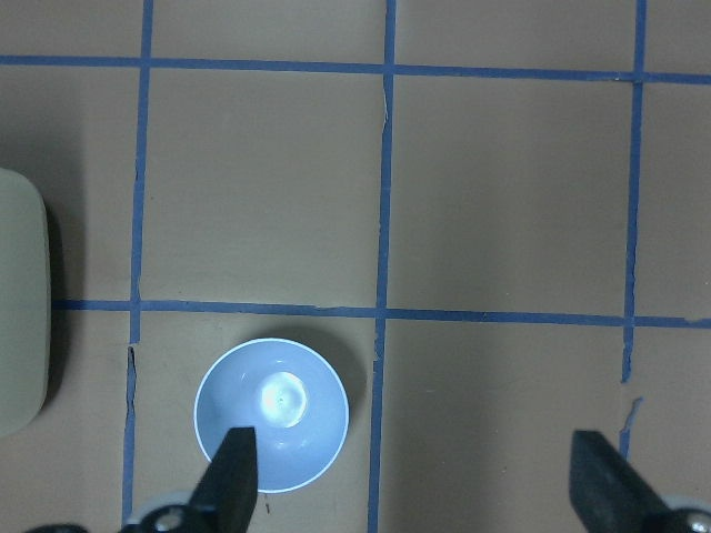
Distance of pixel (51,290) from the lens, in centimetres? The camera is 51.3 cm from pixel (51,290).
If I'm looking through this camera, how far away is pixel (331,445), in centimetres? Estimated at 46.6 cm.
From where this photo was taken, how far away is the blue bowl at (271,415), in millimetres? 500 mm from the camera.
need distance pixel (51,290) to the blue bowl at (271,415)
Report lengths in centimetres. 25.3 cm or so.
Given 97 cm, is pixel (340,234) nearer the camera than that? Yes.
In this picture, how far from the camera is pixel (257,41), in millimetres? 510 mm from the camera.
